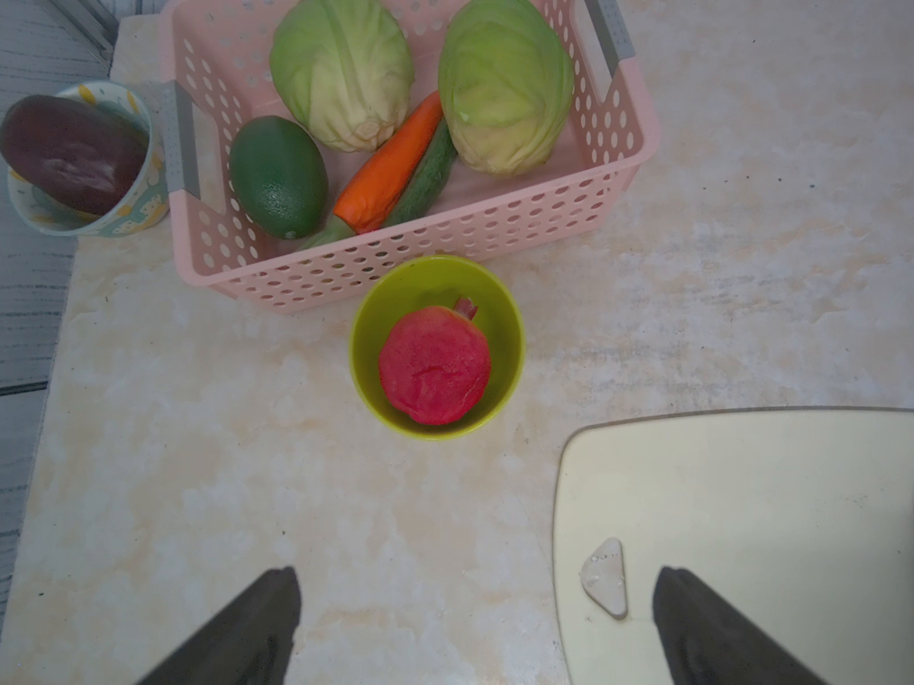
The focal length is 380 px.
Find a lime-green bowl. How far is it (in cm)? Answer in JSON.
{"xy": [437, 279], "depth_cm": 26.0}
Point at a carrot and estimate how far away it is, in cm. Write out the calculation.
Location: (369, 196)
Edges: (377, 150), (412, 173)
Size in pixels = sqrt((412 - 377)^2 + (173 - 150)^2) = 42 px
Physical size ≈ 3.0 cm
Distance from the camera = focal length * physical size / size in pixels = 380 * 3.0 / 42 = 27.1 cm
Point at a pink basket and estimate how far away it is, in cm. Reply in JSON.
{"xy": [491, 217], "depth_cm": 23.7}
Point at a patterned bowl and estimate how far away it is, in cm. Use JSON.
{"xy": [137, 212], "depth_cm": 29.3}
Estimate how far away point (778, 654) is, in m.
0.065
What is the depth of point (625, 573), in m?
0.247
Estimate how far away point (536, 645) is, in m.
0.246
